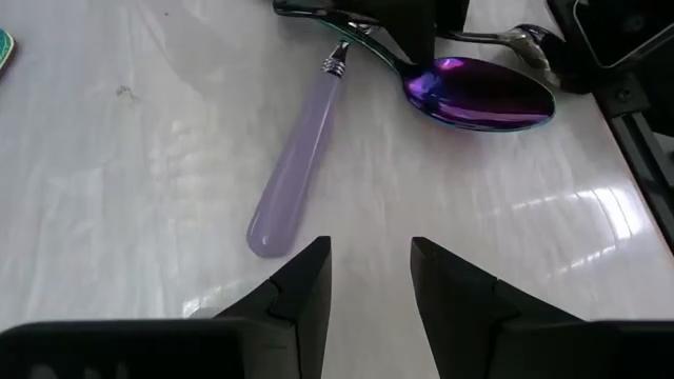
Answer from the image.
Relative to the camera, pixel (483,19) sits at a depth of 208 mm.
In this image, the depth of pixel (454,205) is roughly 167 mm.
The photo places pixel (107,292) at a depth of 138 mm.
The estimated distance from pixel (488,156) to pixel (620,239) is 78 mm.
The segment joining pixel (193,85) and pixel (483,19) has a length of 175 mm.
